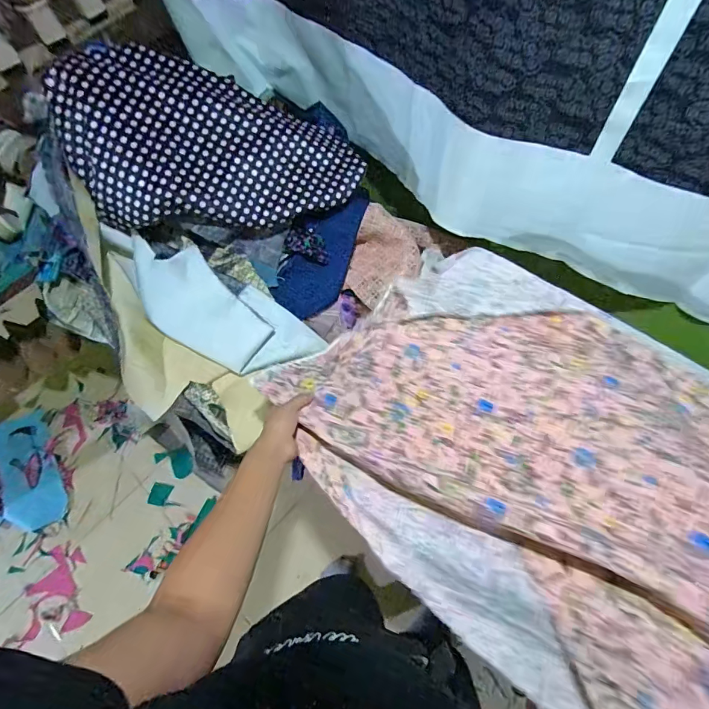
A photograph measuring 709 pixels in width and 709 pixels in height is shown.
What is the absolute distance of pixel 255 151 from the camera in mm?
760

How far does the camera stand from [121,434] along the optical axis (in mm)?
1405

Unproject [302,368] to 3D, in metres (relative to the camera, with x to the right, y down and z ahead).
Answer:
(-0.082, 0.022, 0.666)

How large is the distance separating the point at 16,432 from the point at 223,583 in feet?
4.884

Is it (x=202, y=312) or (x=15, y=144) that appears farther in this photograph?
(x=15, y=144)

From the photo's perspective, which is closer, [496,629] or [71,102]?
[496,629]

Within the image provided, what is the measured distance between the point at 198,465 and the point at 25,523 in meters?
0.608

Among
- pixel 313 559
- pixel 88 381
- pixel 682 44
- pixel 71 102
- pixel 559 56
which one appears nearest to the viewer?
pixel 682 44

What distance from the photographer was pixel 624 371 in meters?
0.595

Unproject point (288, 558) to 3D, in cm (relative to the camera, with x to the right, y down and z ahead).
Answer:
(-19.7, 60.8, 124.8)

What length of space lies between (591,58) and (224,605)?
0.734m

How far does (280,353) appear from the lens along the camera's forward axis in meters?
0.781

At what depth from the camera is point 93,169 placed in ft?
2.328

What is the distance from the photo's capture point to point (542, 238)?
803 millimetres

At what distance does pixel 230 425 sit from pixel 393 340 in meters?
0.371

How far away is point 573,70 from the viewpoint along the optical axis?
543 mm

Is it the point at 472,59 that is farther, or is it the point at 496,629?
the point at 472,59

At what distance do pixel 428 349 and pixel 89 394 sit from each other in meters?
1.353

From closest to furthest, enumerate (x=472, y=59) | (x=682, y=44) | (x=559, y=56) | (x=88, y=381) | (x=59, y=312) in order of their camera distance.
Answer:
(x=682, y=44)
(x=559, y=56)
(x=472, y=59)
(x=59, y=312)
(x=88, y=381)

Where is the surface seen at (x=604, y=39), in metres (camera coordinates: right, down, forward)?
(0.300, -0.379, 0.503)

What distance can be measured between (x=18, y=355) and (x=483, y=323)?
1.446 m

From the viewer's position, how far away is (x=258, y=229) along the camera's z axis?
780 mm

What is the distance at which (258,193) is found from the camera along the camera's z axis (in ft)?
2.506
